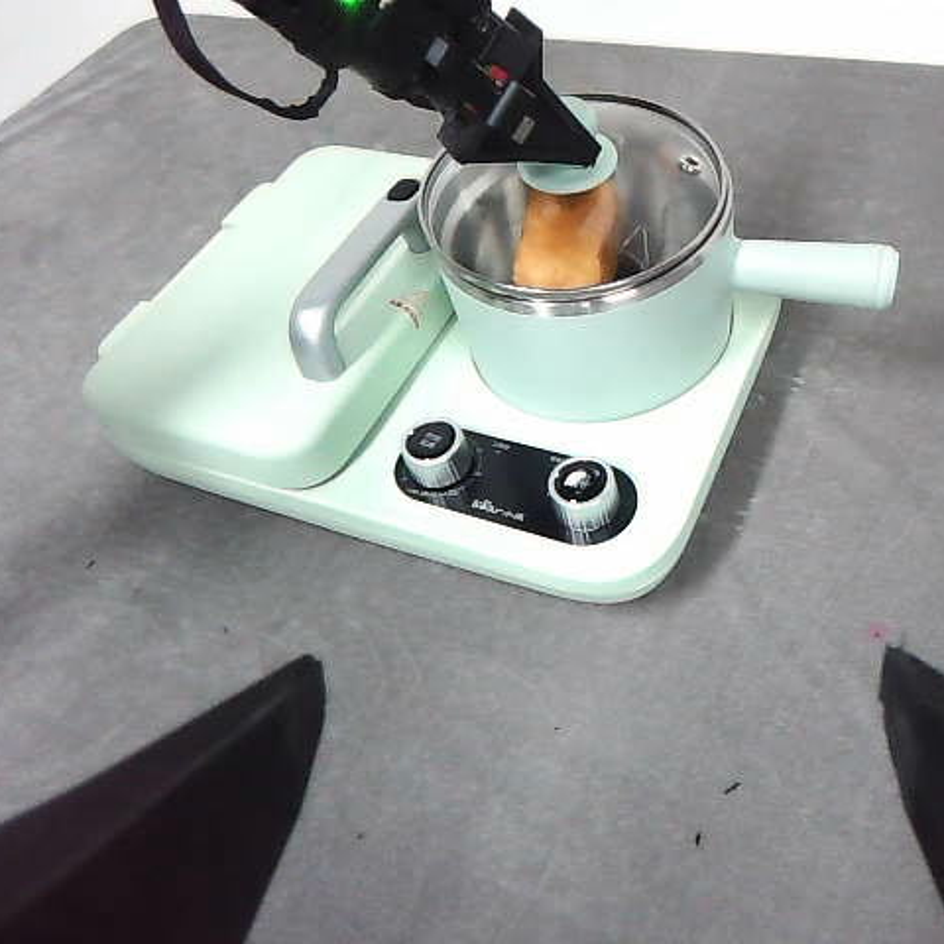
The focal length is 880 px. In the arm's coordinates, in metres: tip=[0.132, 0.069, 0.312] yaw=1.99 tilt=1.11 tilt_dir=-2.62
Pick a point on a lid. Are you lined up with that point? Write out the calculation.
Lid: pixel (671, 176)
Spot straight below the gripper: below the image
Offset right in the image: about 0.008 m
Offset up in the image: about 0.370 m
Image right, in the arm's axes = (cos(yaw), sin(yaw)) = (cos(1.99), sin(1.99)) = (-0.407, 0.913)
Image up, in the arm's axes = (-sin(yaw), cos(yaw)) = (-0.913, -0.407)
Move = offset right * image right + offset up * image up = 0.008 * (-0.407, 0.913) + 0.370 * (-0.913, -0.407) = (-0.341, -0.143) m
Target = tip + move = (0.132, 0.069) + (-0.341, -0.143) = (-0.209, -0.074) m
Distance to move = sqrt((-0.341)^2 + (-0.143)^2) = 0.370 m
Lined up (within 0.02 m)? 0.370 >= 0.02, so no
